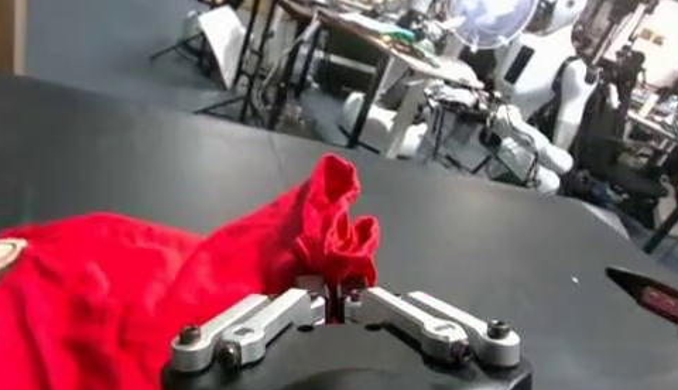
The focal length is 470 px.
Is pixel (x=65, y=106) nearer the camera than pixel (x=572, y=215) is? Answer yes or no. yes
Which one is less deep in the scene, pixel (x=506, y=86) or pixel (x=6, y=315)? pixel (x=6, y=315)
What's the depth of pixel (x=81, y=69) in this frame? ~2582 mm
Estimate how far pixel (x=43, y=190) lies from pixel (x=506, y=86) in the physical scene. ~1938 mm
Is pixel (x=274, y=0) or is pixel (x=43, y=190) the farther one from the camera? pixel (x=274, y=0)
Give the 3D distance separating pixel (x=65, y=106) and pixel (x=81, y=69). ~2494 mm
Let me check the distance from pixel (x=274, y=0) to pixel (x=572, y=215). ~1809 mm
